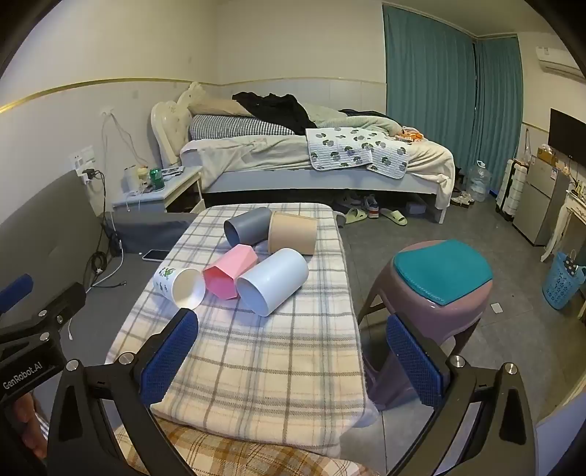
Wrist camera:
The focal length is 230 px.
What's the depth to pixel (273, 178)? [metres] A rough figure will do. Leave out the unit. 1.41
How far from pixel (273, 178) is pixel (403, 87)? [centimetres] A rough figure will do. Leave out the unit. 237
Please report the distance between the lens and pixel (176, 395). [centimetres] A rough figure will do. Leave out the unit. 22
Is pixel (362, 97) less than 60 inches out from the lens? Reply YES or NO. NO
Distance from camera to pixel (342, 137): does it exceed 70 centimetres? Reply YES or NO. YES
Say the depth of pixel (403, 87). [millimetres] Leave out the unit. 2137
